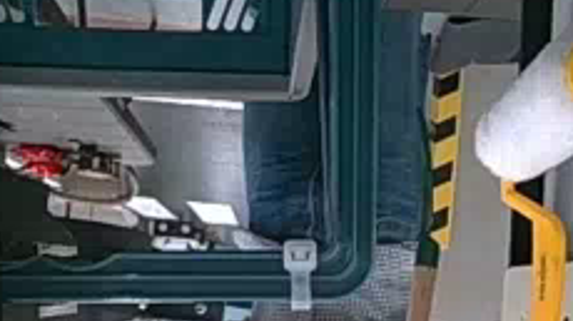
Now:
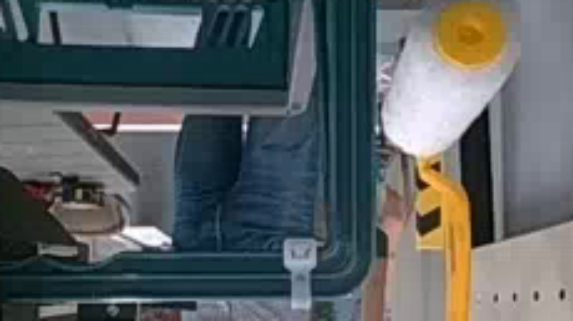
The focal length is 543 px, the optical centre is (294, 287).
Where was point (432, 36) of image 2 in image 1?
[563, 73]
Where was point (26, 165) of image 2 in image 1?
[46, 130]
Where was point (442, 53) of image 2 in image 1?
[572, 90]
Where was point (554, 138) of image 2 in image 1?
out of view
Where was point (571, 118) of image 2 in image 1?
out of view
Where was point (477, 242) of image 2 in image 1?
[521, 259]
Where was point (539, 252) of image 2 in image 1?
out of view
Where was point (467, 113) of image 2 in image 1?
out of view
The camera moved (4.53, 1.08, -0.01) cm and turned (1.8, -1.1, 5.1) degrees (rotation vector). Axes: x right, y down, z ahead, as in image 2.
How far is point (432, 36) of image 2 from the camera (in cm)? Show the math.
Match in image 1: (563, 73)
Lens distortion: small
Without the rotation = (563, 73) rotated by (-1.8, 1.1, -5.1) degrees = (553, 67)
Shift in x = 553 - 432 = 121 px
Pixels from centre = 553 - 294 = 259 px
Depth = (focal length * move right - pixels from centre * move ahead) / shift = (543 * 4.53 - 259 * (-0.01)) / 121 = (2459.79 - (-2.59)) / 121 = 2462.38 / 121 = 20.4 cm
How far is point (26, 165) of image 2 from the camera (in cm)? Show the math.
Match in image 1: (46, 130)
Lens distortion: small
Without the rotation = (46, 130) rotated by (-1.8, 1.1, -5.1) degrees = (48, 171)
Shift in x = 48 - 26 = 22 px
Pixels from centre = 48 - 294 = -246 px
Depth = (focal length * move right - pixels from centre * move ahead) / shift = (543 * 4.53 - (-246) * (-0.01)) / 22 = (2459.79 - 2.46) / 22 = 2457.33 / 22 = 111.7 cm
